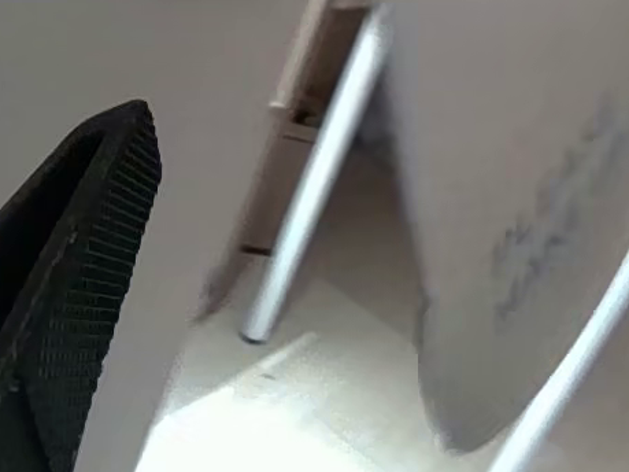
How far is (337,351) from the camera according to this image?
155.7 cm

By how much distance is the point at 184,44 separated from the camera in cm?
39.4

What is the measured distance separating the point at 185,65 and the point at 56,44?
62 millimetres

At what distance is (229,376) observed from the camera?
4.703ft

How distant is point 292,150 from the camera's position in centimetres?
157.2

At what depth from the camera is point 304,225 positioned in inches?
54.64

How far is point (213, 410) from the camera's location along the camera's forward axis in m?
1.371

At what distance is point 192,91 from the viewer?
41.6 centimetres

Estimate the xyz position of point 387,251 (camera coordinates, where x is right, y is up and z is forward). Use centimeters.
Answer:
(15.4, -3.3, 185.8)

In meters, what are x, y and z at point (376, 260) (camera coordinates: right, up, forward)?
(0.129, -0.049, 1.817)

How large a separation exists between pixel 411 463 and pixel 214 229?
3.256ft

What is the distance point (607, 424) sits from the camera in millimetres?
1615

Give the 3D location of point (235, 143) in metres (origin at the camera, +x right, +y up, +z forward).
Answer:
(-0.039, 0.046, 0.456)

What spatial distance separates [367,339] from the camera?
1.609 metres
